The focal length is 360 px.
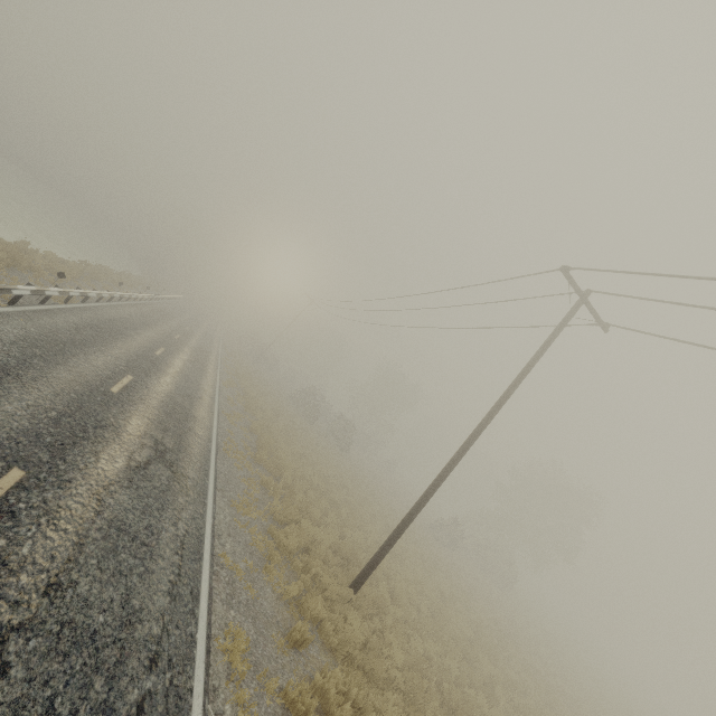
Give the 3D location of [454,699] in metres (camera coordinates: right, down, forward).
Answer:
(2.52, 8.88, 9.30)

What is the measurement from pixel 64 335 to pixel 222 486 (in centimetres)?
714

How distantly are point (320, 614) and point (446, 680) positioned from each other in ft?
18.3

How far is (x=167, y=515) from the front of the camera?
7.54 meters

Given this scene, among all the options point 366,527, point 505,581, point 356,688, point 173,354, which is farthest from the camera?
point 505,581

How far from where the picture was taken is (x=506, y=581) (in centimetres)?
3356

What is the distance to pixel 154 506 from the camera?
24.5 ft

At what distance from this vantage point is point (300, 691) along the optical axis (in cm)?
636

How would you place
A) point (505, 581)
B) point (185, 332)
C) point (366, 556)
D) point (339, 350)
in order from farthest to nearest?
point (339, 350) → point (505, 581) → point (185, 332) → point (366, 556)

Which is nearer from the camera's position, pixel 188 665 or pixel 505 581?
pixel 188 665

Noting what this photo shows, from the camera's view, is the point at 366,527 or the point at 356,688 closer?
the point at 356,688

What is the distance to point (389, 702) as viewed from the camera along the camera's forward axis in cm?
783

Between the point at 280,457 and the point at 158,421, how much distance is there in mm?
7423

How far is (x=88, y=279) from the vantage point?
70.5 feet

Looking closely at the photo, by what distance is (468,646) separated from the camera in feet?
48.2

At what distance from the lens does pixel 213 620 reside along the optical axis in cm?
628

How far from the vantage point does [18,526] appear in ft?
16.1

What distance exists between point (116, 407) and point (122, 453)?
2.23 metres

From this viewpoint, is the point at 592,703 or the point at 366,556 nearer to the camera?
the point at 366,556
